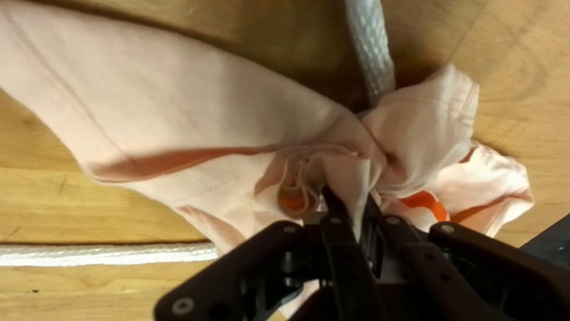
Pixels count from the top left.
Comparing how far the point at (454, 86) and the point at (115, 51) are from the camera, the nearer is the point at (115, 51).
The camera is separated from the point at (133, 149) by 0.164 meters.
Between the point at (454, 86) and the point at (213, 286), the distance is 0.139 meters.
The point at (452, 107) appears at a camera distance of 0.159 meters.
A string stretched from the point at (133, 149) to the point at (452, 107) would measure 0.159 meters.
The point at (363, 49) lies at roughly 0.144 meters from the camera.
